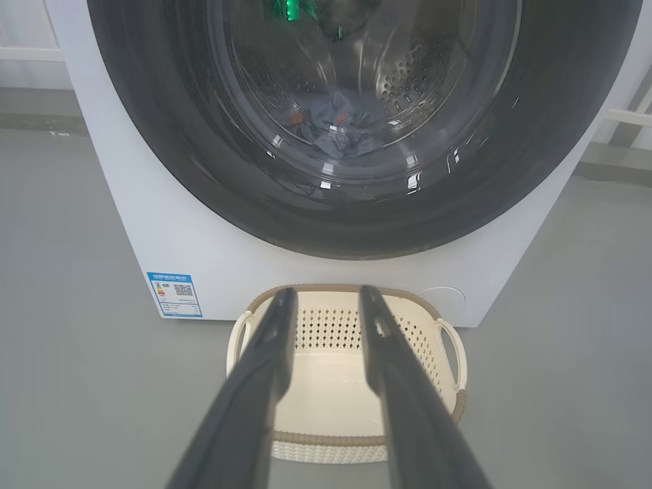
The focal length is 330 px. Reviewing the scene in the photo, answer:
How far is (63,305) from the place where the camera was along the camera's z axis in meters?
0.597

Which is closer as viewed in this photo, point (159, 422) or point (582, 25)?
point (582, 25)

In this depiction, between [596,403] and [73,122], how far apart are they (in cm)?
139.9

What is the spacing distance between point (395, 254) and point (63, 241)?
0.707 meters

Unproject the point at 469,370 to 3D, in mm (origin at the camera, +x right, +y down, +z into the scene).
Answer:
(243, 214, 546)

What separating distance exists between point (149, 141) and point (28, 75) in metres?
1.080

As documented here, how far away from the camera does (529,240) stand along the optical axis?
467 mm

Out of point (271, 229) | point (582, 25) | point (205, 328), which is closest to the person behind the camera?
point (582, 25)

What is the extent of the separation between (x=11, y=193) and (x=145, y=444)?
0.721 meters

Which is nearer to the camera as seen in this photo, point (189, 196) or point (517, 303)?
point (189, 196)

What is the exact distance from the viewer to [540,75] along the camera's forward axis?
29.1 cm

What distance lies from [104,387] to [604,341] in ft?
2.889

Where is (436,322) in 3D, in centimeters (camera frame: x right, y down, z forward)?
(16.0, 11.3, 46.9)

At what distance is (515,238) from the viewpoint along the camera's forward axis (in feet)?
1.519

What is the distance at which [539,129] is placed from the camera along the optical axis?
1.029 ft

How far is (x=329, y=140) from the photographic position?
441mm

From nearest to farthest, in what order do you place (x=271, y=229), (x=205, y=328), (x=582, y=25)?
(x=582, y=25) → (x=271, y=229) → (x=205, y=328)

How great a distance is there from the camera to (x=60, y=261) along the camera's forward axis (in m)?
0.665

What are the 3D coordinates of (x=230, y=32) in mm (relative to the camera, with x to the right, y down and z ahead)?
(-95, -212, 320)

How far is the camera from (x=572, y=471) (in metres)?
0.428

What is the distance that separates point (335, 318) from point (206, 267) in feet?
0.707

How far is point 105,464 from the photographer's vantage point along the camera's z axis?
1.360 ft

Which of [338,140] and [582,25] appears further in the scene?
[338,140]
